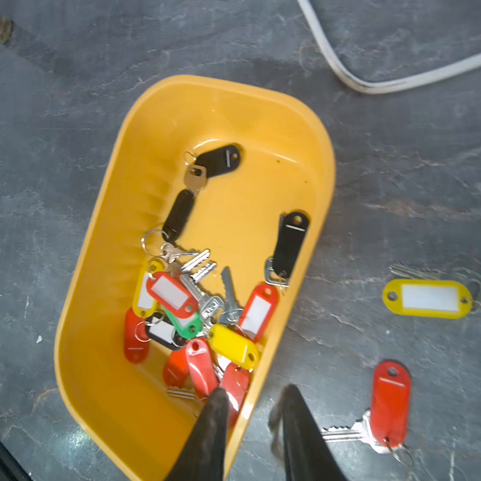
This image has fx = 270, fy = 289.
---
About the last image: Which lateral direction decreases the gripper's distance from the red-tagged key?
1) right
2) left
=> 2
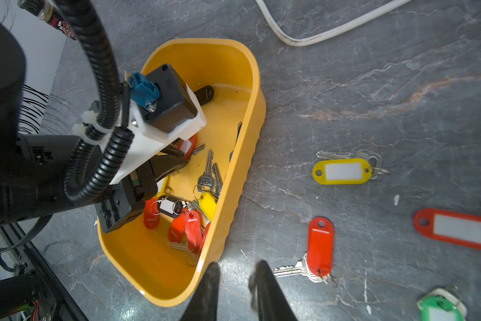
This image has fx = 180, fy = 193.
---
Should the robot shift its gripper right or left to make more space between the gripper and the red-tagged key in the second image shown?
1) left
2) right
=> 1
